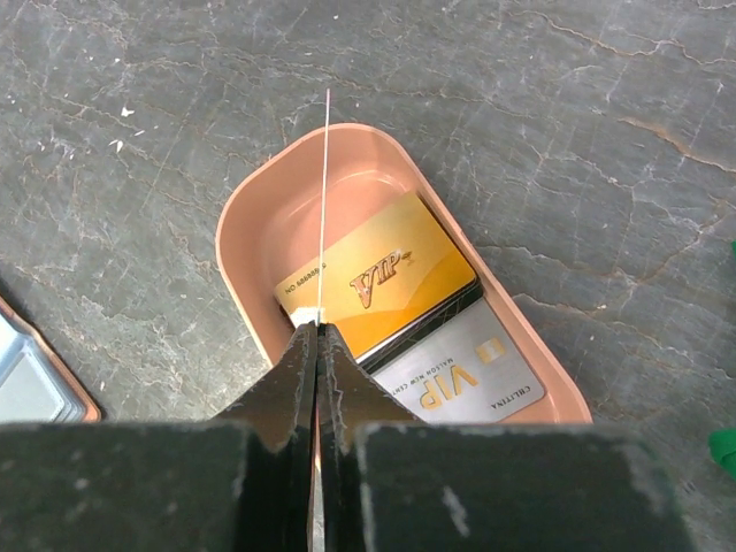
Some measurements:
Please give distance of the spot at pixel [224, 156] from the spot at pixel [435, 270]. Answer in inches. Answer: It's about 5.9in.
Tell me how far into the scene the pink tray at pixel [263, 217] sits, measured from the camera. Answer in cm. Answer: The depth is 25.9cm.
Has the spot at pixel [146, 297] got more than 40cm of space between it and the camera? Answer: no
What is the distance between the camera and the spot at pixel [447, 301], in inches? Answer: Its depth is about 9.0in.
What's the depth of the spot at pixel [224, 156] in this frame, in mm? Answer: Approximately 296mm.
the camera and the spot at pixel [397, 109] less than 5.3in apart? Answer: no
